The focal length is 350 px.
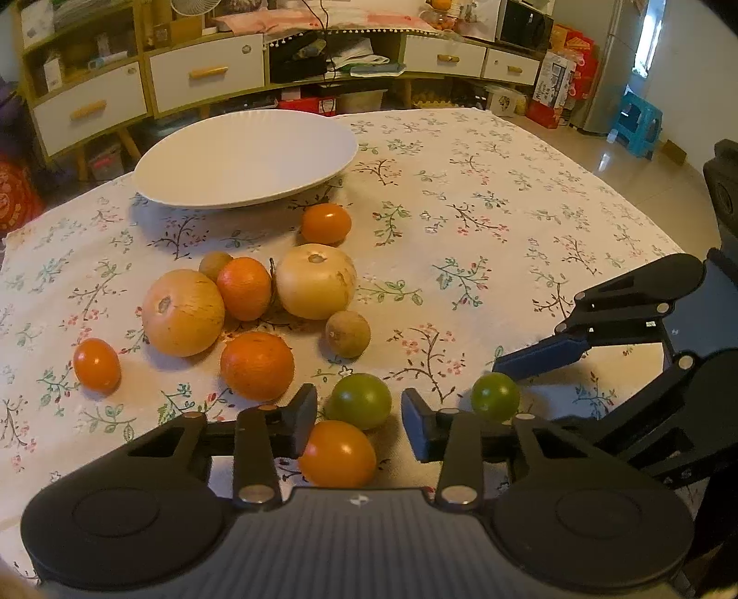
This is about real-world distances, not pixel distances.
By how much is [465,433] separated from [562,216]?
1.071 feet

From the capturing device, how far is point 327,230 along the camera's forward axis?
248mm

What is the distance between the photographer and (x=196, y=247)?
0.25 metres

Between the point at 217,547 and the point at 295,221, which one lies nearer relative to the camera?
the point at 217,547

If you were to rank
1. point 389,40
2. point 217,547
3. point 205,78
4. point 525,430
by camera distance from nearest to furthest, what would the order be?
1. point 217,547
2. point 525,430
3. point 205,78
4. point 389,40

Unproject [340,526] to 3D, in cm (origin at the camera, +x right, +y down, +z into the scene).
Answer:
(-0.3, 3.5, 5.0)

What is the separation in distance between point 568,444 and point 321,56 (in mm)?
1261

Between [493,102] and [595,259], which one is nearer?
[595,259]

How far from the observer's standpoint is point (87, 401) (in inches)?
6.30

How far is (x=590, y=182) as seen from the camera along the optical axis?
0.40 m

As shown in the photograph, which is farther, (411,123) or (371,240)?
(411,123)

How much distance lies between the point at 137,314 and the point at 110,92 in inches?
38.74

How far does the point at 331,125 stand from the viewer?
0.33 meters

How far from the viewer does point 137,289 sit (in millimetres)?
218

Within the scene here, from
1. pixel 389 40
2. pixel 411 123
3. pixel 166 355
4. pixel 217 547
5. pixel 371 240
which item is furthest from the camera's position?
pixel 389 40

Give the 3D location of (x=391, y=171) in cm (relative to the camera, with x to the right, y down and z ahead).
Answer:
(3.4, -14.9, 33.3)

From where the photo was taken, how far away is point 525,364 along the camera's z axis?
0.581 feet

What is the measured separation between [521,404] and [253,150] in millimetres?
350

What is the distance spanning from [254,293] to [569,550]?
18.9 cm

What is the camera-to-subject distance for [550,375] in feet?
0.64

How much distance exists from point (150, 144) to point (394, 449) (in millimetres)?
1259

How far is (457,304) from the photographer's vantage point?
0.23 meters

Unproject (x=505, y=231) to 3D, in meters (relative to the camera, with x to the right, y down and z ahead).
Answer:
(0.133, -0.075, 0.284)
